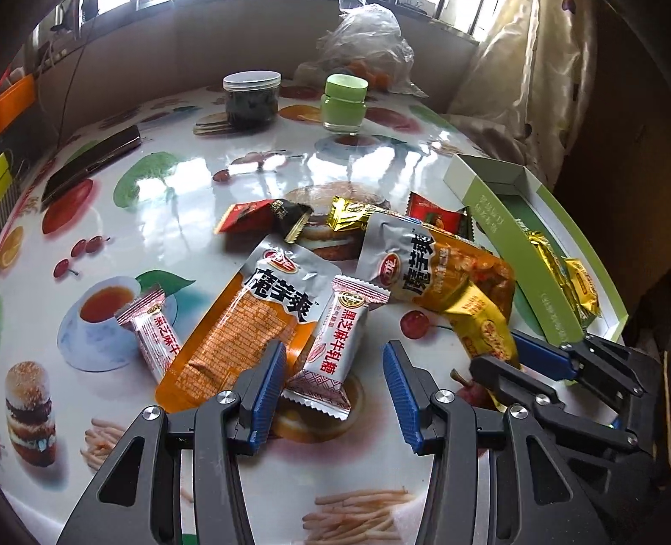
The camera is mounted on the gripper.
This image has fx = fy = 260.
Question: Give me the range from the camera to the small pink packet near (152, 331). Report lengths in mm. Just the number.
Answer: 104

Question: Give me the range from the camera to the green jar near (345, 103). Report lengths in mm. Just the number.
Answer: 248

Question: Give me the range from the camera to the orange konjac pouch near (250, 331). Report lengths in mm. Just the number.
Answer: 120

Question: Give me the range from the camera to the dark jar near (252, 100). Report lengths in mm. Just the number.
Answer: 242

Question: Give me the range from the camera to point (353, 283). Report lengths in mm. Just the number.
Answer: 145

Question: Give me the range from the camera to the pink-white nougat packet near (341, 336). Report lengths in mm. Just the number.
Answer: 122

